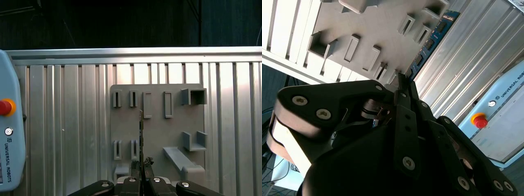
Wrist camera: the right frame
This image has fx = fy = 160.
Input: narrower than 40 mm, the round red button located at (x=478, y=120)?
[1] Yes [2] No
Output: 1
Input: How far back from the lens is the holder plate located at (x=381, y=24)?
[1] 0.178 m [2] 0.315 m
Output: 2
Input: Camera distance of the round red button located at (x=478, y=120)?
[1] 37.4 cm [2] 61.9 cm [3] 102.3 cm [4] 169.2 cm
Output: 1
